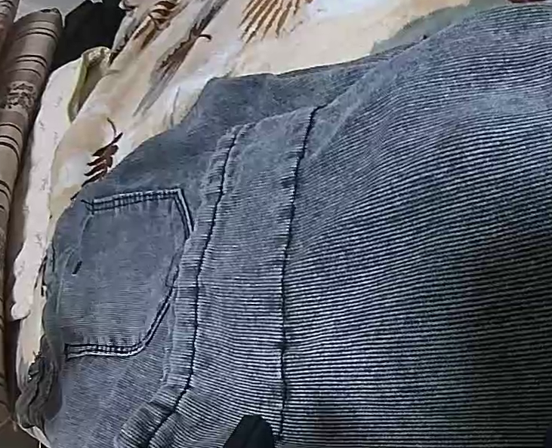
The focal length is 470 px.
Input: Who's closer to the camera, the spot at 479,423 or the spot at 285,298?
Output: the spot at 479,423
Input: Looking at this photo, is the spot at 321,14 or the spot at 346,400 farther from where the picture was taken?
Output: the spot at 321,14
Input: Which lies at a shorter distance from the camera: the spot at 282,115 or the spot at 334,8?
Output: the spot at 282,115
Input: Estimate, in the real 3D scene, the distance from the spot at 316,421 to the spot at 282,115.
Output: 0.132 m
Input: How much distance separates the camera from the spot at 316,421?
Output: 0.142 m
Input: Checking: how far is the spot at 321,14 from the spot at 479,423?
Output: 0.250 m
